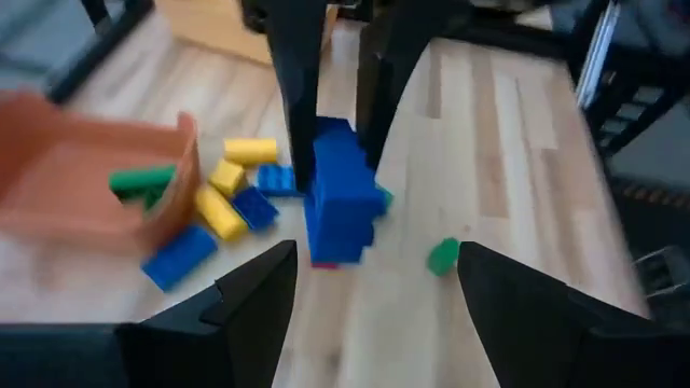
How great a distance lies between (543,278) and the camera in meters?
0.077

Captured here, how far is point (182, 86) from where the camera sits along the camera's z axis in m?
0.487

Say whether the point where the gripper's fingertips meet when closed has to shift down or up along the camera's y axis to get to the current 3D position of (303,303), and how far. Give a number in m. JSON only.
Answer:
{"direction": "down", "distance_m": 0.086}

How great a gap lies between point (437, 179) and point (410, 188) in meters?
0.041

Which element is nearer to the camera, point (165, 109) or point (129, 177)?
point (129, 177)

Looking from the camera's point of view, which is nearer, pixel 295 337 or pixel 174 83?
pixel 295 337

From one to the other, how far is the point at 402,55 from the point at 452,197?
322 mm

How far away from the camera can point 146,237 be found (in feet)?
1.015

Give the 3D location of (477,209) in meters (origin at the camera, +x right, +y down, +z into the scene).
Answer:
(0.160, 0.015, 0.432)

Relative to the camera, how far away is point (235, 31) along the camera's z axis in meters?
0.489

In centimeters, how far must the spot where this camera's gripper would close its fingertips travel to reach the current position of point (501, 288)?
3.8

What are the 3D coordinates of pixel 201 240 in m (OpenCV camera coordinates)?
(-0.146, 0.043, 0.346)

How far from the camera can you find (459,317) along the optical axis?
1.162 feet

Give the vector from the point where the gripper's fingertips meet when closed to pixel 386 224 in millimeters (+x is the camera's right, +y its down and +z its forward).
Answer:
(34, 13, 295)

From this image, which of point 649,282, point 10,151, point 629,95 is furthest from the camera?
point 629,95

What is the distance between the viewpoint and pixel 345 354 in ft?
1.060

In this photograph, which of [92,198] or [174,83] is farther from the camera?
[174,83]

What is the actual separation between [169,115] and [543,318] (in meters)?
0.492

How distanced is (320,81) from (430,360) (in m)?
0.404

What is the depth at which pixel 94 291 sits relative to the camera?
0.326 metres

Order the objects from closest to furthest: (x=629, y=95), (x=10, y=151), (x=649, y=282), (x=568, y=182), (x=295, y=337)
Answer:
1. (x=295, y=337)
2. (x=10, y=151)
3. (x=649, y=282)
4. (x=568, y=182)
5. (x=629, y=95)

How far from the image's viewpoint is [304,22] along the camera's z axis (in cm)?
12.3

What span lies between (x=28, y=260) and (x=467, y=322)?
43.6cm

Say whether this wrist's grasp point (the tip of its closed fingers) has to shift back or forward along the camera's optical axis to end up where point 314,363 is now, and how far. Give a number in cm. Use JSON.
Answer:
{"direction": "forward", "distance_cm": 20.6}

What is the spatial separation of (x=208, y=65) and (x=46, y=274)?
0.338 m

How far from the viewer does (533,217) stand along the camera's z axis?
0.434 metres

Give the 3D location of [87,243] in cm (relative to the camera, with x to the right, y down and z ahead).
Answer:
(-25.3, 4.5, 33.6)
